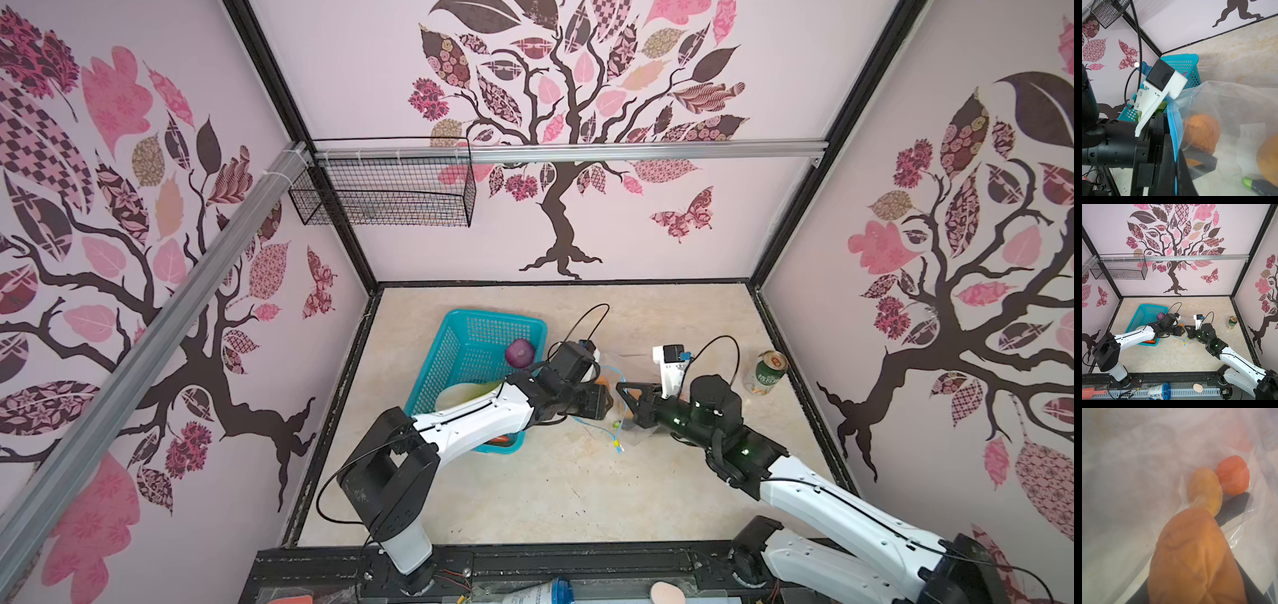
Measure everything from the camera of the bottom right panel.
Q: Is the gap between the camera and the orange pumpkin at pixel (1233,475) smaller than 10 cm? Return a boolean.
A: False
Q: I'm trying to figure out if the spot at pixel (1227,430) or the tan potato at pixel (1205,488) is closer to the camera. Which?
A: The tan potato at pixel (1205,488).
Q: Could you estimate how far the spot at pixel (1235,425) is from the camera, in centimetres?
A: 28.5 cm.
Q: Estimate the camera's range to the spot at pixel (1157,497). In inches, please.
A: 8.0 in.
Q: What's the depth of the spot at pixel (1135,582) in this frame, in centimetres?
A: 18.4 cm.
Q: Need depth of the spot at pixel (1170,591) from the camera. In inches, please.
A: 2.2 in.
